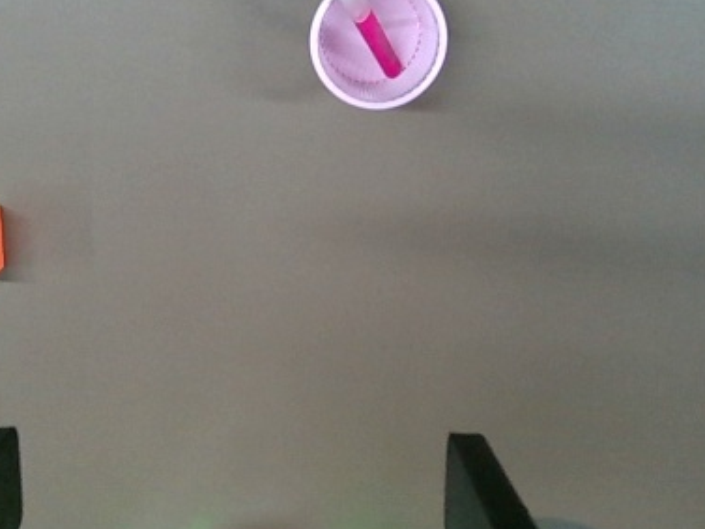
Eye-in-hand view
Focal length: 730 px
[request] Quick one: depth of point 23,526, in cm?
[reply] 71.3 cm
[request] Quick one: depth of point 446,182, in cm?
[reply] 60.3 cm
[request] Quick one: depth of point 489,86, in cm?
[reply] 57.7 cm
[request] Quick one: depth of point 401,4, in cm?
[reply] 54.6 cm
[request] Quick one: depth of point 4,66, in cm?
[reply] 55.3 cm
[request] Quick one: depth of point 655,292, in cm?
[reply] 64.6 cm
